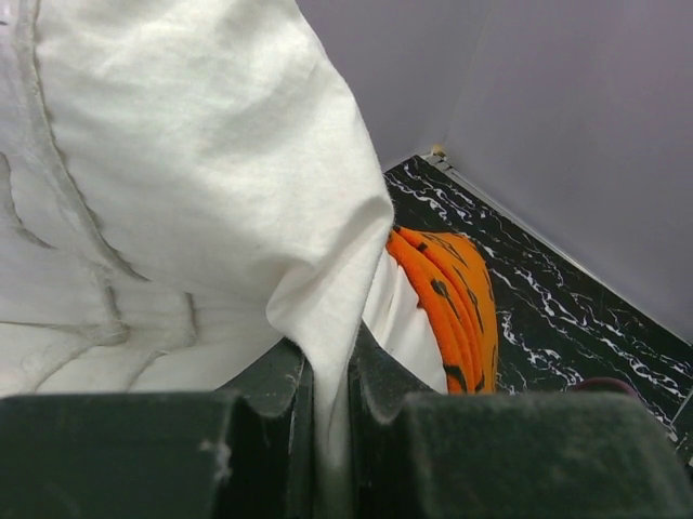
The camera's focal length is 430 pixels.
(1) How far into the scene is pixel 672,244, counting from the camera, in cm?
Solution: 74.5
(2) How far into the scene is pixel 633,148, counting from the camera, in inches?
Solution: 28.7
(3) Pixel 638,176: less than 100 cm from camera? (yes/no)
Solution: yes
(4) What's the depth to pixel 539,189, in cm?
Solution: 90.5
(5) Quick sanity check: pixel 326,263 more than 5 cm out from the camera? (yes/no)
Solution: yes
